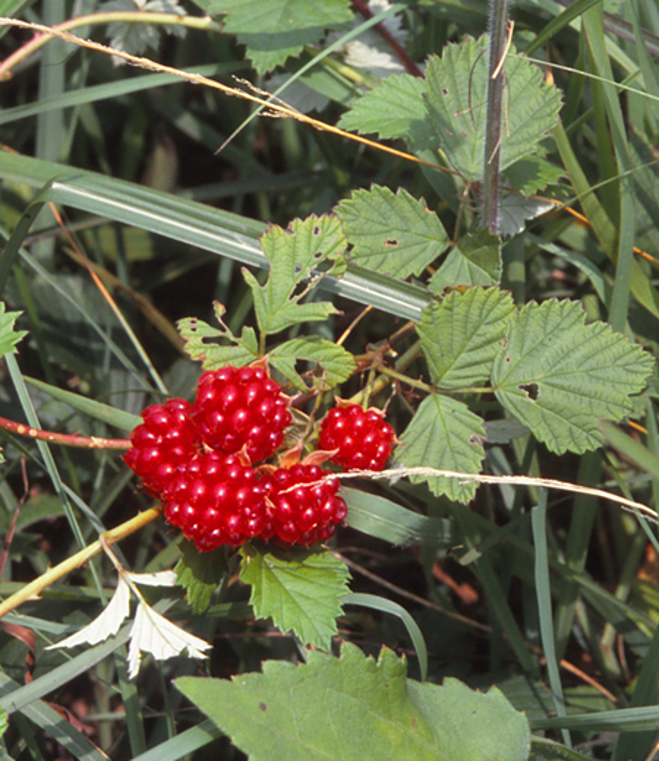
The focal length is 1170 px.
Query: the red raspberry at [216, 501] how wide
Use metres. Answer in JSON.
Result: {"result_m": 0.013}
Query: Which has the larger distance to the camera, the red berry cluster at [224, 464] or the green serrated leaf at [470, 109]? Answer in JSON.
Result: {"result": "green serrated leaf"}
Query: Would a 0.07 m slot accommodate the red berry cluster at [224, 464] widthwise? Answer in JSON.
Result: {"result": true}
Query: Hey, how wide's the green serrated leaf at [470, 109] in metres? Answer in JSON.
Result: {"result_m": 0.020}
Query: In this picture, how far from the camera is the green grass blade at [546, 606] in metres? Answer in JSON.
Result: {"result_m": 0.166}
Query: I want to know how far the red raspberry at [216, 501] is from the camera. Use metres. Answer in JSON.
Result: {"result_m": 0.149}
